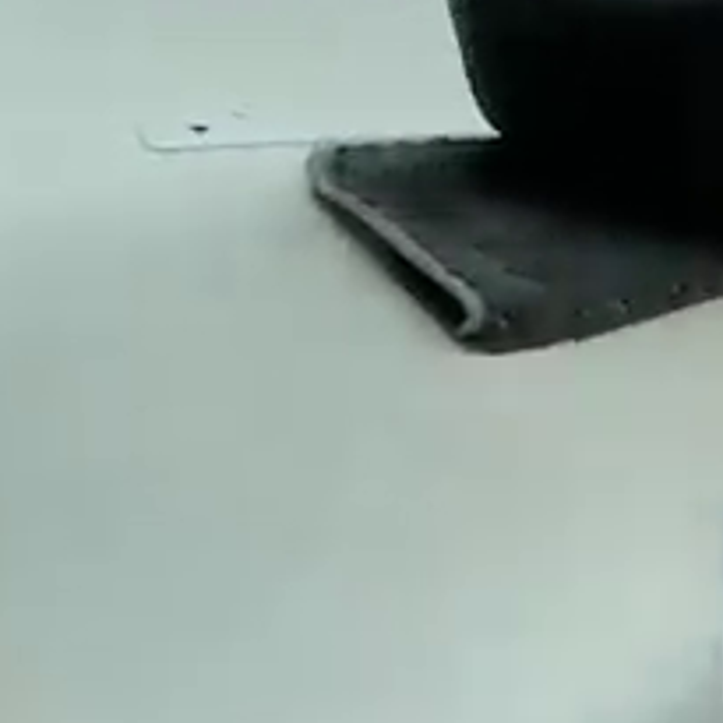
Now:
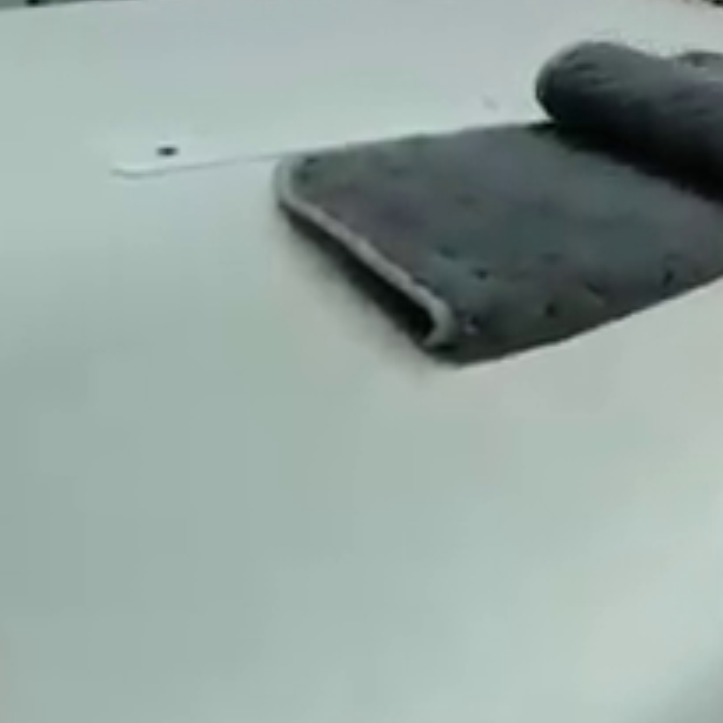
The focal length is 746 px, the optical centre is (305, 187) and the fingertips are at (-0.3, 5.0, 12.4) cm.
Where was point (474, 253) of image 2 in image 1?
[504, 250]
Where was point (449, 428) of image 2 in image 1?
[466, 425]
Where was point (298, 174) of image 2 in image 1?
[331, 162]
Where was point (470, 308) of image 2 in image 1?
[502, 303]
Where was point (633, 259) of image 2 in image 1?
[650, 268]
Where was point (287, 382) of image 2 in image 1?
[319, 364]
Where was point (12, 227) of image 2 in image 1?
[41, 193]
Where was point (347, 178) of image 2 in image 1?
[379, 168]
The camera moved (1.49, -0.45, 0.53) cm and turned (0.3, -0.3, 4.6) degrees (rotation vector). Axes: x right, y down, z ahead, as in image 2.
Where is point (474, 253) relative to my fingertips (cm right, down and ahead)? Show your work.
Match in image 1: (504, 250)
Lens distortion: small
With the camera's turn undone = (504, 250) rotated by (-0.3, 0.3, -4.6) degrees = (513, 238)
Disparity in x = 513 − 474 = 39 px
Pixels from centre = 513 − 305 = 208 px
Depth = (focal length × move right − pixels from centre × move ahead) ÷ disparity = (746 × 1.49 − 208 × 0.53) ÷ 39 = (1111.54 − 110.24) ÷ 39 = 1001.3 ÷ 39 = 25.7 cm
Right of the camera = (x − centre x) × depth ÷ focal length = (474 − 305) × 25.7 ÷ 746 = 5.8 cm
Down from the camera = (y − centre y) × depth ÷ focal length = (253 − 187) × 25.7 ÷ 746 = 2.3 cm
Offset = (right, down, depth) − fingertips = (5.8, 2.3, 25.7) − (-0.3, 5.0, 12.4) = (6.1, -2.7, 13.3) cm
Is that point where the fingertips would close? no
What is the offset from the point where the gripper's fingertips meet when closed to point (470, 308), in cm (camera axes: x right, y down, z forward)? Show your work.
Match in image 1: (502, 303)
Lens distortion: small
With the camera's turn undone = (502, 303) rotated by (-0.3, 0.3, -4.6) degrees = (515, 291)
Disparity in x = 515 − 470 = 45 px
Pixels from centre = 515 − 305 = 210 px
Depth = (focal length × move right − pixels from centre × move ahead) ÷ disparity = (746 × 1.49 − 210 × 0.53) ÷ 45 = (1111.54 − 111.3) ÷ 45 = 1000.24 ÷ 45 = 22.2 cm
Right of the camera = (x − centre x) × depth ÷ focal length = (470 − 305) × 22.2 ÷ 746 = 4.9 cm
Down from the camera = (y − centre y) × depth ÷ focal length = (308 − 187) × 22.2 ÷ 746 = 3.6 cm
Offset = (right, down, depth) − fingertips = (4.9, 3.6, 22.2) − (-0.3, 5.0, 12.4) = (5.2, -1.4, 9.8) cm
Is that point where the fingertips would close? no
